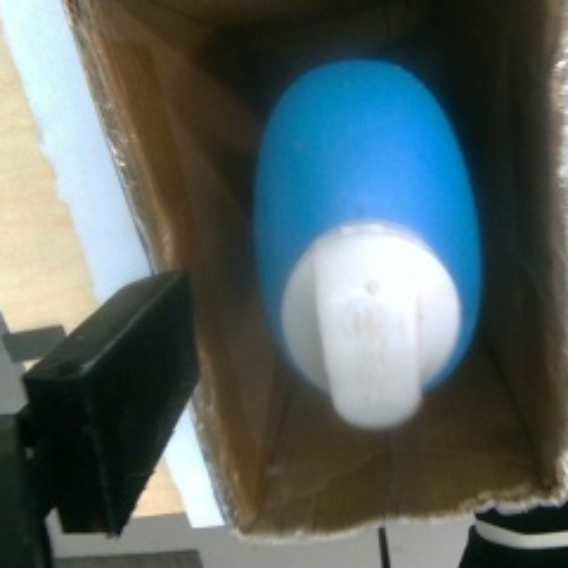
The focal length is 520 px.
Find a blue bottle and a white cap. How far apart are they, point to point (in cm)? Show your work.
Blue bottle: at (368, 247), depth ≈ 8.7 cm
White cap: at (370, 301), depth ≈ 8.4 cm
Gap in the image plane ≈ 0.9 cm
Depth gap = 8.7 - 8.4 = 0.3 cm
Distance = √(gap in the image plane² + depth gap²) = √(0.9² + 0.3²) = 0.9 cm
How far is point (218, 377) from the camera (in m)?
0.146
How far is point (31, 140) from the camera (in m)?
0.300
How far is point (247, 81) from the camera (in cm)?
22.1
